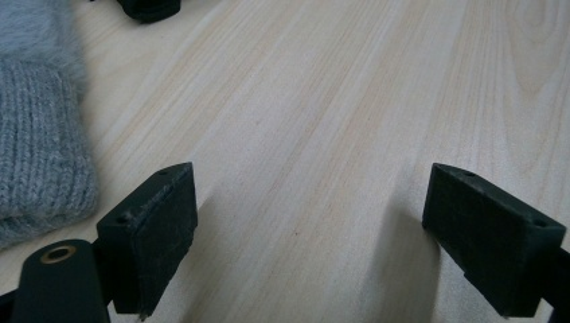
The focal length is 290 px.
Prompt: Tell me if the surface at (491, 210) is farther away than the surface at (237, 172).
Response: No

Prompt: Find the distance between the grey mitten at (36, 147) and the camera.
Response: 9.3 cm

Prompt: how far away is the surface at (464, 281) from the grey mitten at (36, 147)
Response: 14.8 cm

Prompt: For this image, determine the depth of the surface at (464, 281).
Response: 9.7 cm

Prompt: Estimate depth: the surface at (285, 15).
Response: 15.9 cm

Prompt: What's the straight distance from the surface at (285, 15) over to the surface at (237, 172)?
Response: 9.7 cm

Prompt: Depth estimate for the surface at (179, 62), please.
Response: 14.2 cm

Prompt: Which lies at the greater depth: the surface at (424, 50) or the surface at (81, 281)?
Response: The surface at (424, 50)

